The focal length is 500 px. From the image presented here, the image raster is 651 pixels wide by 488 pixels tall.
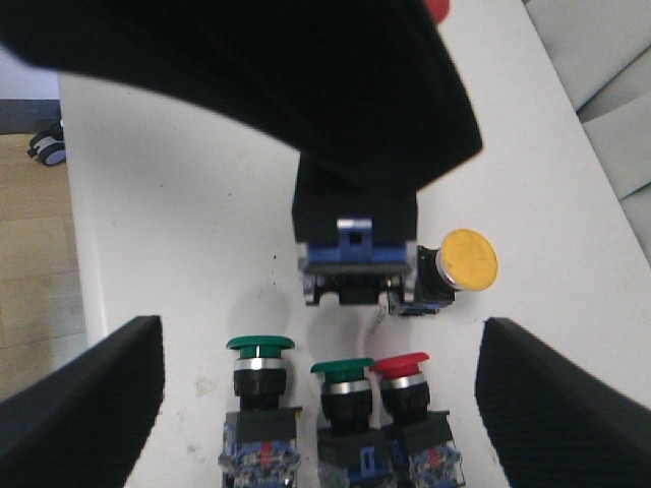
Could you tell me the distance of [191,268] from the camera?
11.82 inches

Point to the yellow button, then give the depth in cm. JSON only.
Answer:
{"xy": [463, 260], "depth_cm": 30.7}

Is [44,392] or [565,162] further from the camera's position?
[565,162]

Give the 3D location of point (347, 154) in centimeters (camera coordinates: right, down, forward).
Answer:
(0.5, -1.4, 9.2)

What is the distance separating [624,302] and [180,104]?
40.3 cm

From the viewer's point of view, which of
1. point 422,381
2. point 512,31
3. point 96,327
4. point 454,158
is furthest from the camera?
point 512,31

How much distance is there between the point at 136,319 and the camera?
0.108 meters

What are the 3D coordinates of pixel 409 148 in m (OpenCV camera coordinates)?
(0.016, -0.015, 0.092)

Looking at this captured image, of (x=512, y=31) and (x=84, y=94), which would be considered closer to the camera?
(x=84, y=94)

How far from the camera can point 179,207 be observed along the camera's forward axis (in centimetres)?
31.0

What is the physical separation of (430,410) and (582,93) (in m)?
0.411

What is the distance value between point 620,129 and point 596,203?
0.306ft

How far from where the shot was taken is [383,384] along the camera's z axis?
310 millimetres

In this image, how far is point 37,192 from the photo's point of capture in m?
1.056

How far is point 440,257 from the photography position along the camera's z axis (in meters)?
0.302

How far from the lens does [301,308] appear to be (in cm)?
31.9

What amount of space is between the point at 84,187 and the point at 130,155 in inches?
1.36

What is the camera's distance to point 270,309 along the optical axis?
31.2cm
